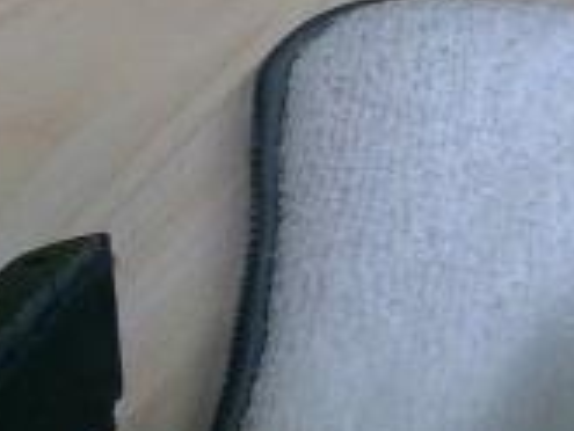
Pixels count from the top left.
Input: Say the depth of the surface at [241, 342].
A) 3 cm
B) 8 cm
C) 5 cm
D) 13 cm
Output: D
Input: When you look at this picture and think about how far things are from the camera, which would you say is nearer, the surface at [478, 394] or the surface at [561, 147]?
A) the surface at [478, 394]
B) the surface at [561, 147]
Output: A
Input: From where this photo was taken, how far away is the surface at [387, 92]?
A) 10 cm
B) 15 cm
Output: B
Input: The surface at [290, 119] is less than 6 cm from camera, true?
A) No
B) Yes
Output: A
Input: From the camera's point of view, is the surface at [328, 133] more than 7 cm away?
A) Yes
B) No
Output: A
Input: How long would a straight line from the surface at [387, 92] to the surface at [290, 119] be in centimeters? Roughly is fine.
Output: 2 cm
Input: Distance of the surface at [113, 126] from the lens?
A) 20 cm
B) 14 cm
Output: B
Input: Length of the straight line joining the surface at [113, 126] and the surface at [478, 394]?
A) 8 cm
B) 3 cm
C) 5 cm
Output: A
